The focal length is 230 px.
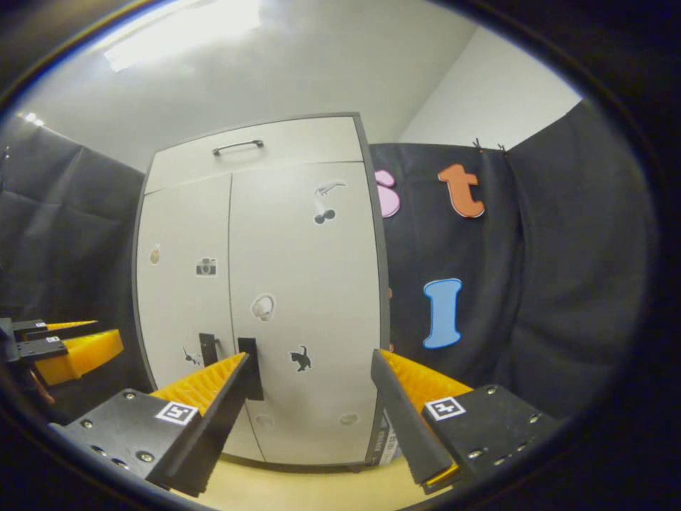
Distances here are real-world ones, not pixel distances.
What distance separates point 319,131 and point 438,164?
2.404 ft

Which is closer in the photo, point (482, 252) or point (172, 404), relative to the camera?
point (172, 404)

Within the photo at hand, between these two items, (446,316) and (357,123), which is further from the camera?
(446,316)

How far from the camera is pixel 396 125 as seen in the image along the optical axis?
6.869ft

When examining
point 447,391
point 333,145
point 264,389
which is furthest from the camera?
point 333,145

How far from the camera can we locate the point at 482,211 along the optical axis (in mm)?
848

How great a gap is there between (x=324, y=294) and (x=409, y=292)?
560mm

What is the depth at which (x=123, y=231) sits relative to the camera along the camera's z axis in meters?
0.556

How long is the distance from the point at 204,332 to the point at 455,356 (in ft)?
2.981

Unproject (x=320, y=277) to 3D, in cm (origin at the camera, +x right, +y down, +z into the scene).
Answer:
(-3.2, 4.2, 37.1)

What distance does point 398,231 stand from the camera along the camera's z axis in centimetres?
88.6

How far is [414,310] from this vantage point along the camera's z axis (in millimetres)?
822

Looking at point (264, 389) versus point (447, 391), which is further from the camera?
point (264, 389)

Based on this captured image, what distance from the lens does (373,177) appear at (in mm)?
423

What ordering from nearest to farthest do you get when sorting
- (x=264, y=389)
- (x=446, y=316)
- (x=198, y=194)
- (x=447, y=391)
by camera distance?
(x=447, y=391)
(x=264, y=389)
(x=198, y=194)
(x=446, y=316)

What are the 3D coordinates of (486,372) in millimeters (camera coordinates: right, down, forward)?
(693, 587, 751)

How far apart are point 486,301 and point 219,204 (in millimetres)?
983

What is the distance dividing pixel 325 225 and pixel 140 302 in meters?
0.434

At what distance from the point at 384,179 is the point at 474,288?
2.107 feet

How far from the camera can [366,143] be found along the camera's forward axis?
44.4cm

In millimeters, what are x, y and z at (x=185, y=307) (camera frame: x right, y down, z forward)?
(-281, 109, 336)

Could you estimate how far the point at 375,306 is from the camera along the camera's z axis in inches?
14.89

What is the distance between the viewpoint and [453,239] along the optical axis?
2.787ft
